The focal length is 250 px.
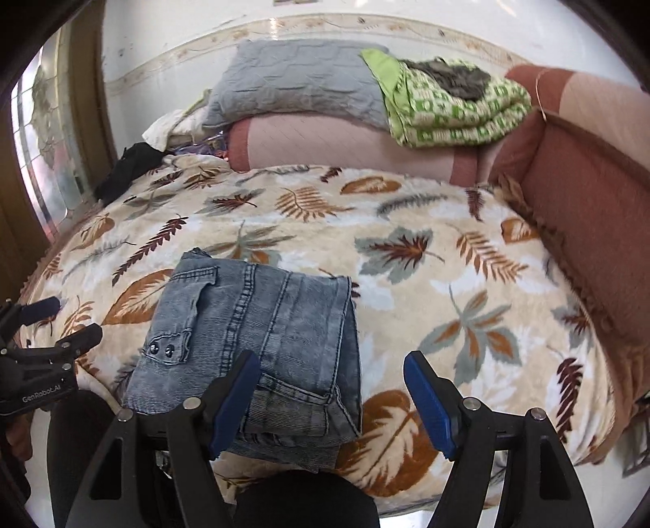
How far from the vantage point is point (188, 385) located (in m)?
0.175

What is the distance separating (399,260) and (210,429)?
1.175 ft

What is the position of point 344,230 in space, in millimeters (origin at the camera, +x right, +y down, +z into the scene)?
(26, -99, 433)

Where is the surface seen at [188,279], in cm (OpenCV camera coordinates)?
(-17.0, -0.9, 26.7)

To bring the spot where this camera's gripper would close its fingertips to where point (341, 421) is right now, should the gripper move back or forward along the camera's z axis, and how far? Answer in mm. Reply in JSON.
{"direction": "forward", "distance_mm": 60}

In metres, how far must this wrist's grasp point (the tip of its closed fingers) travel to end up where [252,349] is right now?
0.107

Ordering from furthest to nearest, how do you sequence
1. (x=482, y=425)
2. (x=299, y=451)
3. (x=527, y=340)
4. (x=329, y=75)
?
(x=329, y=75) > (x=527, y=340) > (x=299, y=451) > (x=482, y=425)

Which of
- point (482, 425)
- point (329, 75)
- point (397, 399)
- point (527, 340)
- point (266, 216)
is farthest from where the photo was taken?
point (329, 75)

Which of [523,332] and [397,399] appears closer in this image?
[397,399]

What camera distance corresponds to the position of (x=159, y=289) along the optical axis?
1.050 feet

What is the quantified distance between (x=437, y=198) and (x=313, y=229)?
340 mm

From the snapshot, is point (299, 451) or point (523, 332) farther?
point (523, 332)

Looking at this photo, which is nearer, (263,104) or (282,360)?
(282,360)

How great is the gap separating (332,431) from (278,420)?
4.8cm

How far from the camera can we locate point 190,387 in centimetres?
17.3

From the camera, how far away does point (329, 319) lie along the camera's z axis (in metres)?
0.251

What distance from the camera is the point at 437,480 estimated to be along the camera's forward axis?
0.171 m

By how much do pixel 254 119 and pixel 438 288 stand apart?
719 mm

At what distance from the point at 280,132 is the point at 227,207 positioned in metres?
0.326

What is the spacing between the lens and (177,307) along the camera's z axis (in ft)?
0.786

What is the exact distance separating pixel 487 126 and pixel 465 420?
77.0cm

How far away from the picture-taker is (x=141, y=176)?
2.163 feet

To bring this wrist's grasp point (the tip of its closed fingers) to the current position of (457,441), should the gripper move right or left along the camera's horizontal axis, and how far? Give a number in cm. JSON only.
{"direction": "right", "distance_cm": 3.9}

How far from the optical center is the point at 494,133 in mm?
497

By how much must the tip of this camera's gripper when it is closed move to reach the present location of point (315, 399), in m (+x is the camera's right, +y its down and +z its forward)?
(-0.013, 0.058, 0.066)

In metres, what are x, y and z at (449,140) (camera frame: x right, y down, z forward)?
(0.322, -0.394, 0.532)

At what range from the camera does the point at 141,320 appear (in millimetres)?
275
